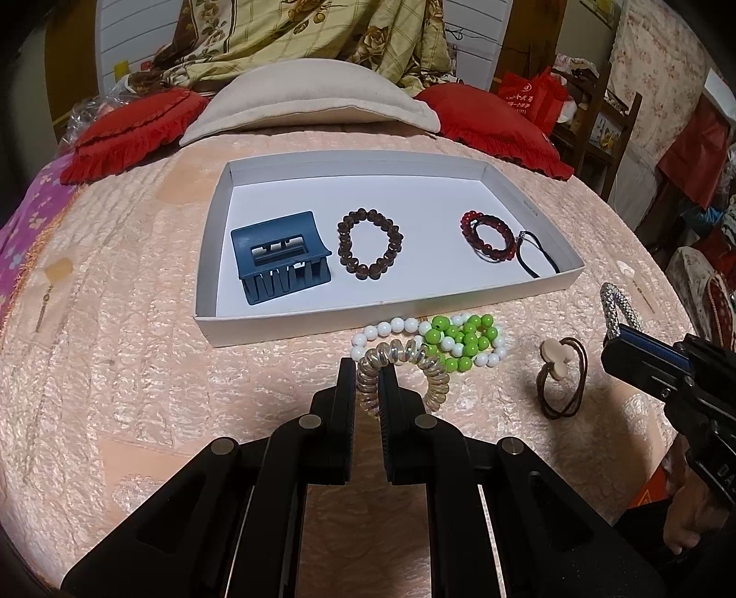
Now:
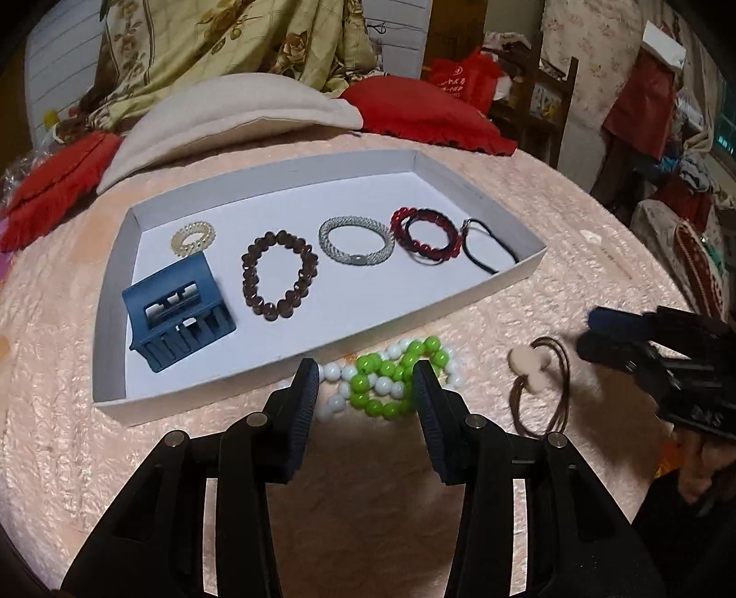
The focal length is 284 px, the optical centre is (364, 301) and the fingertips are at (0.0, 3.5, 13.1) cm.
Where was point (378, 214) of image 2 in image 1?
[451, 212]
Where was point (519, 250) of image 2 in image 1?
[561, 265]
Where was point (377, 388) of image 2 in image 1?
[443, 345]
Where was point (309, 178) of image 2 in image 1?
[394, 170]
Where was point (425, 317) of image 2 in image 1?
[482, 300]
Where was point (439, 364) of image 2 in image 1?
[489, 337]
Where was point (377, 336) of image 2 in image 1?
[445, 307]
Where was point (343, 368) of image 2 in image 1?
[420, 323]
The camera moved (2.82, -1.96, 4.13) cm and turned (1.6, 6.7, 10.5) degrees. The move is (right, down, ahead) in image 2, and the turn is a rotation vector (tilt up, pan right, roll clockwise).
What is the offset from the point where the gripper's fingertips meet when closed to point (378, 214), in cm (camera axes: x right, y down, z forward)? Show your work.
In image 1: (451, 212)
Lens distortion: too large to triangulate
Depth ≈ 25.5 cm
Right of the camera ≈ 1.4 cm
Down from the camera ≈ -8.1 cm
Offset = (right, down, depth) - fingertips = (1.4, -8.1, 25.5) - (0.0, 3.5, 13.1) = (1.4, -11.6, 12.4) cm
Is that point where the fingertips would close? no
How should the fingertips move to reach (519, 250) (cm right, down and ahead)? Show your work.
In image 1: (561, 265)
Lens distortion: too large to triangulate
Depth ≈ 23.3 cm
Right of the camera ≈ 14.4 cm
Down from the camera ≈ -4.7 cm
Offset = (right, down, depth) - fingertips = (14.4, -4.7, 23.3) - (0.0, 3.5, 13.1) = (14.4, -8.2, 10.2) cm
Is that point where the fingertips would close? no
